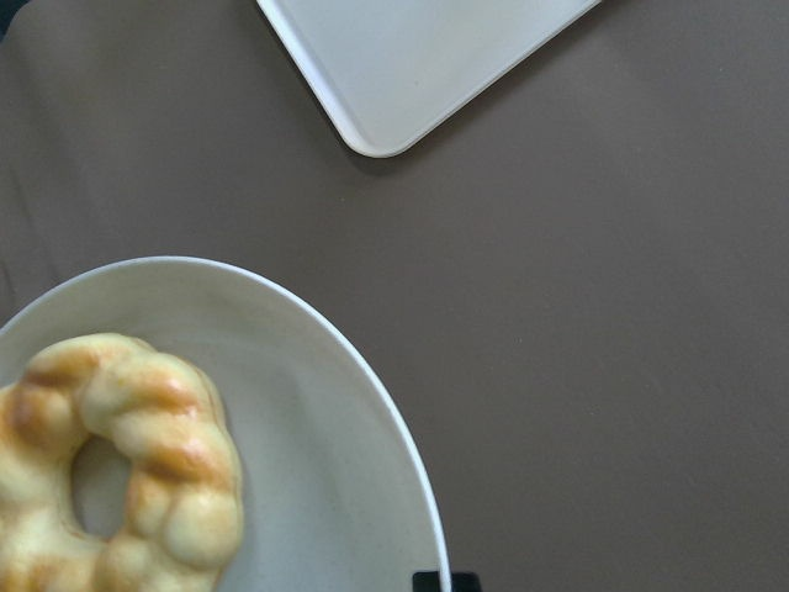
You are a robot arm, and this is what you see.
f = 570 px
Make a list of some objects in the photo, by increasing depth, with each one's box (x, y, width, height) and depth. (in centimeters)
- braided bread ring: [0, 334, 243, 258]; 16.4 cm
- white plastic tray: [258, 0, 342, 157]; 40.0 cm

